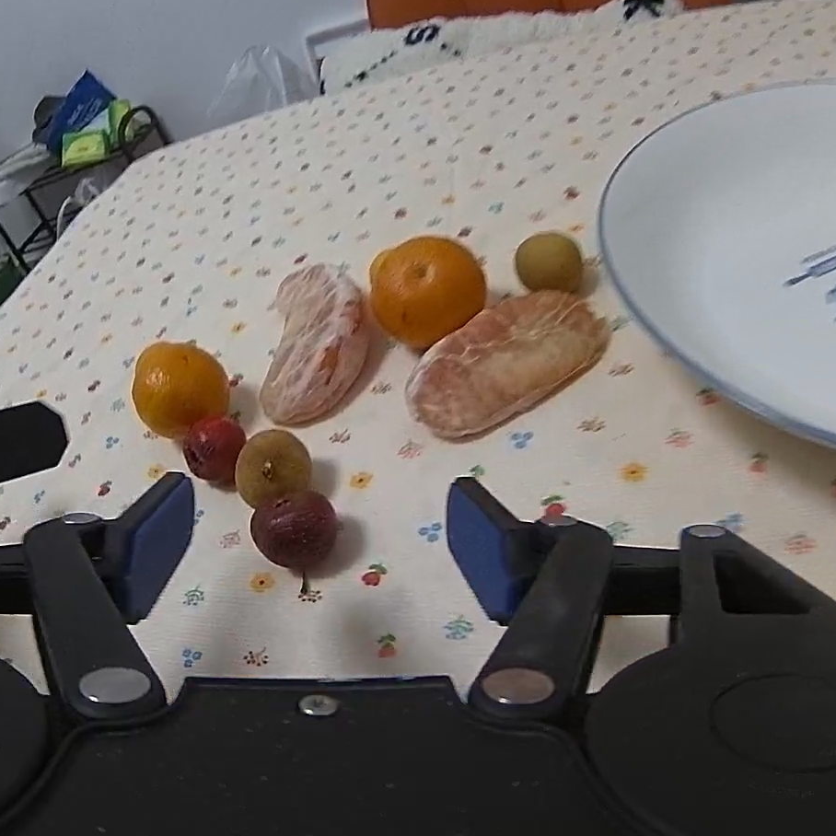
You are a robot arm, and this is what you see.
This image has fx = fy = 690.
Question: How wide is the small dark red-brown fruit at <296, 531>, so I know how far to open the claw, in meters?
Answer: Roughly 0.026 meters

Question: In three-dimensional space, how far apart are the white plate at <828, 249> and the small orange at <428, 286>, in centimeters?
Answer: Roughly 15.8 centimeters

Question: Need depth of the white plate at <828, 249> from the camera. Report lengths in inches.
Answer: Roughly 8.2 inches

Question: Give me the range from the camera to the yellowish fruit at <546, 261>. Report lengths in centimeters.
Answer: Roughly 24.8 centimeters

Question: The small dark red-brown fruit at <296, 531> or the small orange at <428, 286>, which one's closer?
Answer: The small dark red-brown fruit

